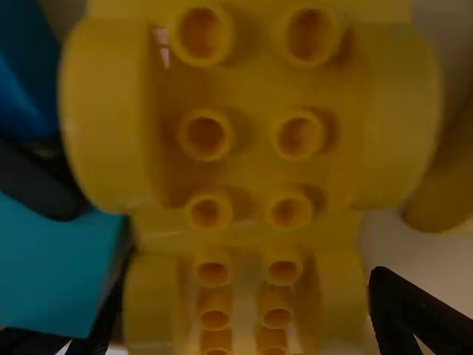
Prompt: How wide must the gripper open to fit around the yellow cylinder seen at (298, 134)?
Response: The yellow cylinder seen at (298, 134) is roughly 0.011 m across.

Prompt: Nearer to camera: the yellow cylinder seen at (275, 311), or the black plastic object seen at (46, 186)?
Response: Of the yellow cylinder seen at (275, 311) and the black plastic object seen at (46, 186), the lower depth value goes to the black plastic object.

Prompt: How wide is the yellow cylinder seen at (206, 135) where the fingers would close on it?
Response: To grasp the yellow cylinder seen at (206, 135), the gripper must open about 0.010 m.

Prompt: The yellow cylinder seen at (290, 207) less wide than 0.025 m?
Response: Yes

